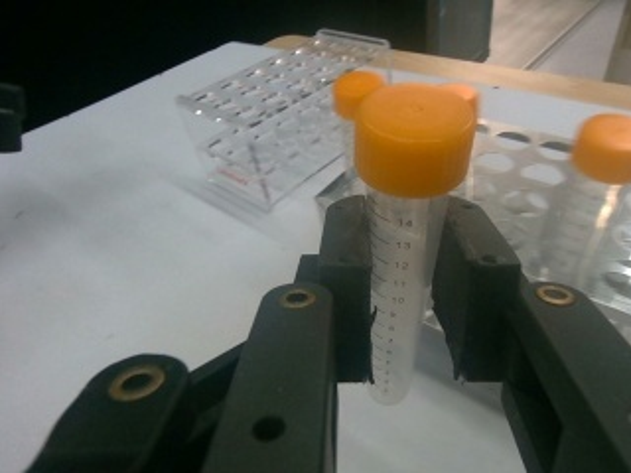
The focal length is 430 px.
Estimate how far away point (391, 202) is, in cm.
7.1
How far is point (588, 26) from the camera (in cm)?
243.6
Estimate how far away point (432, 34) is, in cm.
150.8
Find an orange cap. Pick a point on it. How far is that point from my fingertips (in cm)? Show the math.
Where the fingertips would meet: pixel (404, 261), depth: about 11.2 cm
Orange cap: pixel (415, 119), depth: about 6.3 cm
Ahead = object depth - fingertip depth = 6.3 - 11.2 = -4.9 cm
Right of the fingertips: about -0.2 cm
Down from the fingertips: about -2.4 cm
Distance = sqrt(ahead^2 + right^2 + down^2) = sqrt((-4.9)^2 + (-0.2)^2 + (-2.4)^2) = 5.5 cm
